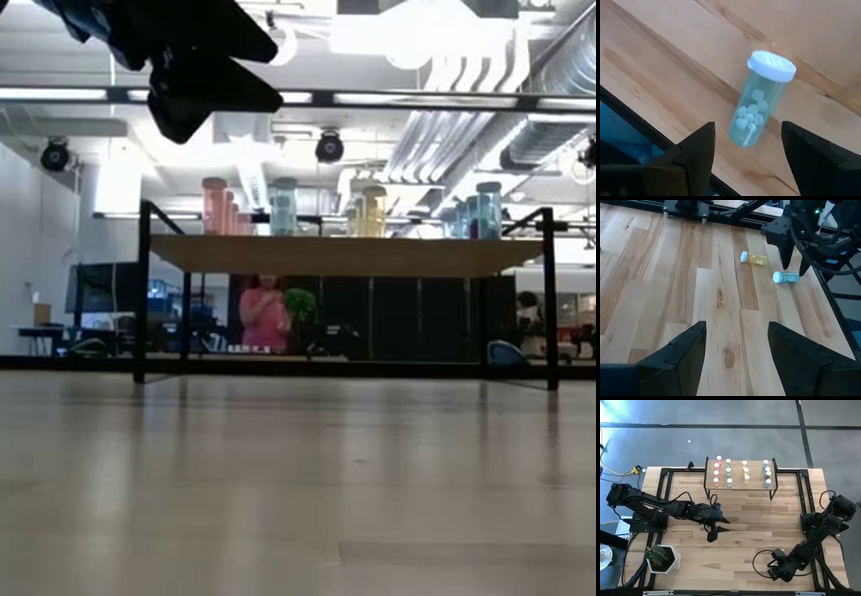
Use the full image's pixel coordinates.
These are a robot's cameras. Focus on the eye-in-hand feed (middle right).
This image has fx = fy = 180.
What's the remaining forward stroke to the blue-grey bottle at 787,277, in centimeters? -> Looks like 30.6 cm.
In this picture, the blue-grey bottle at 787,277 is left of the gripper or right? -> Right.
